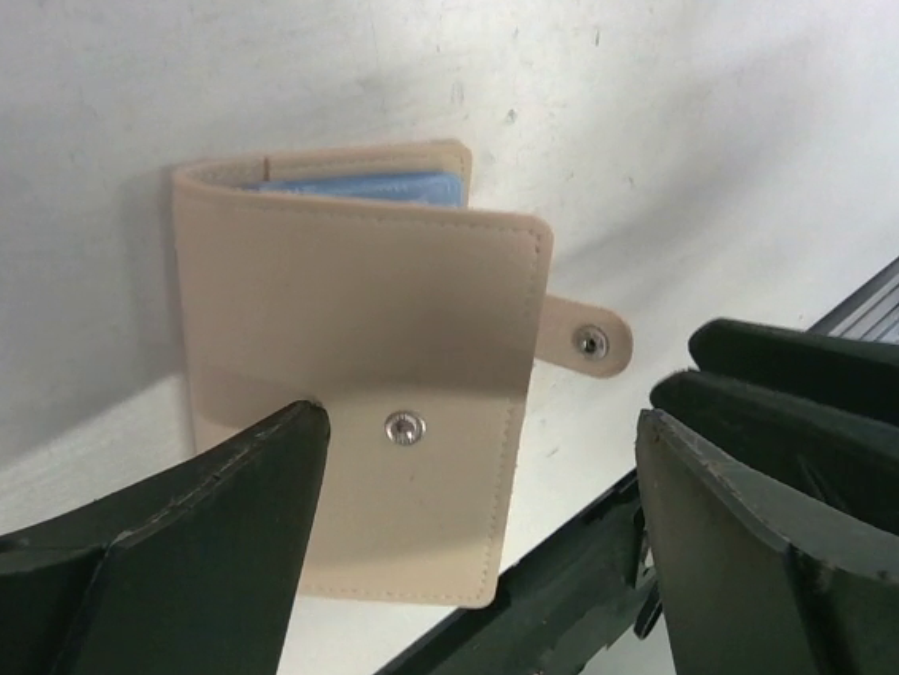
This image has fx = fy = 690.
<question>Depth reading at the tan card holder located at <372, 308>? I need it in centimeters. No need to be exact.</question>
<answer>14</answer>
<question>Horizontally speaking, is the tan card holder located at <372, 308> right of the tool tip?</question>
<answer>nope</answer>
